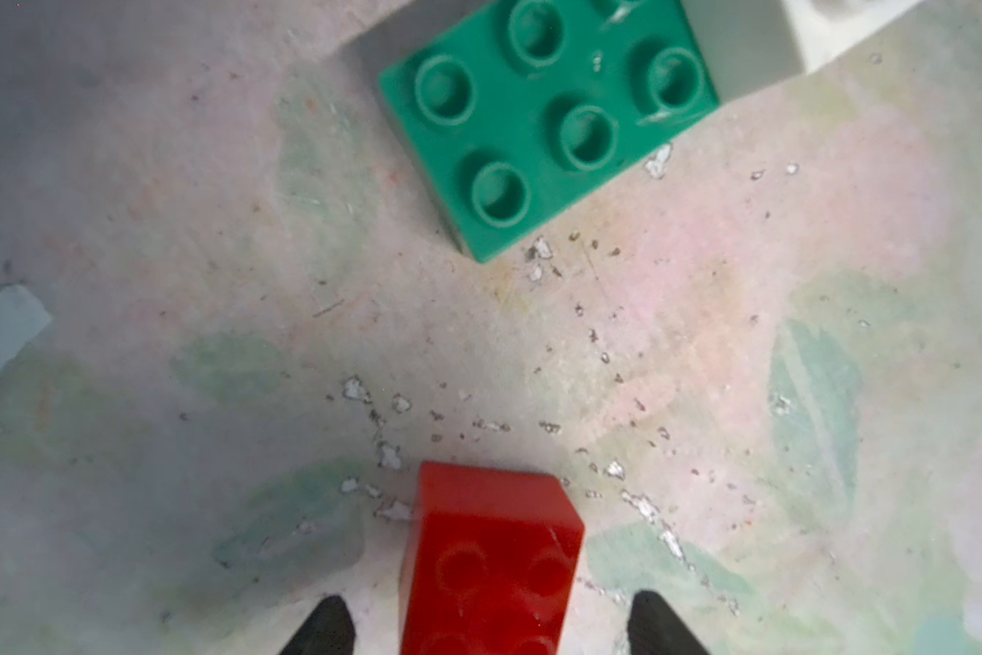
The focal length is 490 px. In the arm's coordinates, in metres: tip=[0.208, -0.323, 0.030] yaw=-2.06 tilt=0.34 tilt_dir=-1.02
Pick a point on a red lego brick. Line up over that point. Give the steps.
Red lego brick: pixel (497, 525)
Going straight down, the gripper lands at: (489, 598)
Gap right in the image ≈ 0.001 m
Gap up in the image ≈ 0.015 m
Image right, in the arm's axes = (cos(yaw), sin(yaw)) = (cos(-2.06), sin(-2.06)) = (-0.470, -0.883)
Image up, in the arm's axes = (-sin(yaw), cos(yaw)) = (0.883, -0.470)
Move = gap right × image right + gap up × image up = 0.001 × (-0.470, -0.883) + 0.015 × (0.883, -0.470) = (0.013, -0.008) m
Target = tip + move = (0.208, -0.323) + (0.013, -0.008) = (0.221, -0.331) m
Distance to move = √(0.013² + (-0.008)²) = 0.015 m
Lined up to begin with (within 0.02 m)? 0.015 < 0.02, so yes
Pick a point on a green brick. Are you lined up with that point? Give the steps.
Green brick: pixel (566, 78)
Going straight down, the gripper lands at: (489, 598)
Gap right in the image ≈ 0.011 m
Gap up in the image ≈ 0.086 m
Image right, in the arm's axes = (cos(yaw), sin(yaw)) = (cos(-2.06), sin(-2.06)) = (-0.470, -0.883)
Image up, in the arm's axes = (-sin(yaw), cos(yaw)) = (0.883, -0.470)
Move = gap right × image right + gap up × image up = 0.011 × (-0.470, -0.883) + 0.086 × (0.883, -0.470) = (0.071, -0.050) m
Target = tip + move = (0.208, -0.323) + (0.071, -0.050) = (0.279, -0.373) m
Distance to move = √(0.071² + (-0.050)²) = 0.087 m
Lined up (within 0.02 m)? 0.087 ≥ 0.02, so no
